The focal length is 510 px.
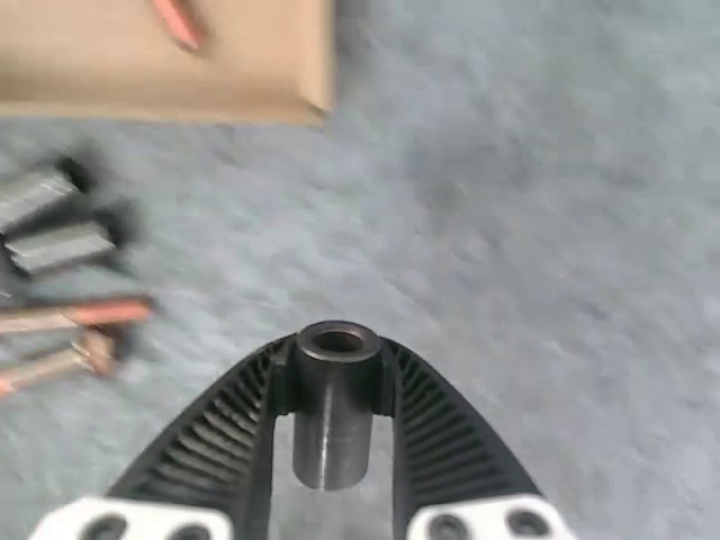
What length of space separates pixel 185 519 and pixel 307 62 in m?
0.168

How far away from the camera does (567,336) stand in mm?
220

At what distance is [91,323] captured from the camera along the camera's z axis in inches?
8.27

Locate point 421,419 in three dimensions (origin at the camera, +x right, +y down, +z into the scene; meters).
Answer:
(0.013, 0.030, 0.100)

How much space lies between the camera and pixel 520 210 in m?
0.211

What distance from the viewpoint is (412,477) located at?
86mm

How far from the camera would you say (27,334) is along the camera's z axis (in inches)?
8.40

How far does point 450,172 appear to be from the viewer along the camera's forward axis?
208 mm

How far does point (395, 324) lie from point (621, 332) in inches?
3.82

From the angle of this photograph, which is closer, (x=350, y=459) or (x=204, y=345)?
(x=350, y=459)

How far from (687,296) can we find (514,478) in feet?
0.584

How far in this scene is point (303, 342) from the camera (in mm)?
120

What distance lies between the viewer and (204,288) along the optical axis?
0.709ft

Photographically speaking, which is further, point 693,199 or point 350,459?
point 693,199

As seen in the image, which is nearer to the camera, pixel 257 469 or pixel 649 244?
pixel 257 469

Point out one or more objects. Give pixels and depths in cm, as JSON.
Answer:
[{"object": "dark sleeve", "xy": [334, 417], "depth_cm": 11.7}]

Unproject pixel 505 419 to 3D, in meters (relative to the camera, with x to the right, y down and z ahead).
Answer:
(0.066, 0.068, 0.226)

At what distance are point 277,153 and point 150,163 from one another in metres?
0.052
